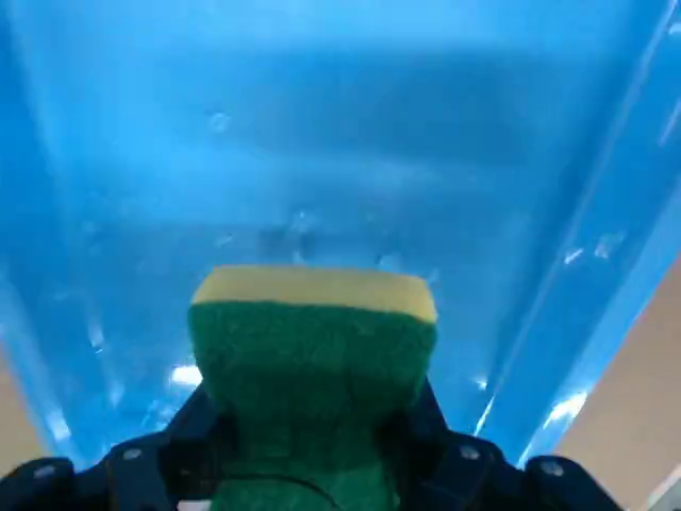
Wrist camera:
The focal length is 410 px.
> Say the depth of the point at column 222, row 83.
5.8 inches
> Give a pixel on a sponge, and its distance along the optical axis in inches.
column 316, row 363, 4.2 inches
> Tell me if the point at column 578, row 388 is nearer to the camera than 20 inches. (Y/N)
Y
